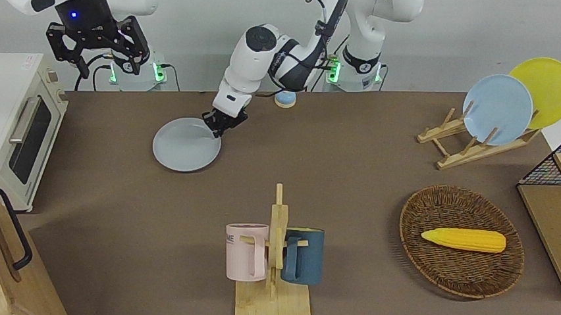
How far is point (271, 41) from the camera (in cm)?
86.5
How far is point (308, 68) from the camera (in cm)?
92.5
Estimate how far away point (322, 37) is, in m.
0.90
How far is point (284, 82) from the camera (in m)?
0.95
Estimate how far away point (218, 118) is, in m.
1.05
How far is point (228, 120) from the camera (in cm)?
107.4
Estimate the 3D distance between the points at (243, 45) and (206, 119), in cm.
24.7
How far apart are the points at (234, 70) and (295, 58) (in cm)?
14.6
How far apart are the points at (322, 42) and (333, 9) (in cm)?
7.2
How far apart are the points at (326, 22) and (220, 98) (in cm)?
29.2
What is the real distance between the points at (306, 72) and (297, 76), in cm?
2.4
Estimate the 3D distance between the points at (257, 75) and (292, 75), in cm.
8.6
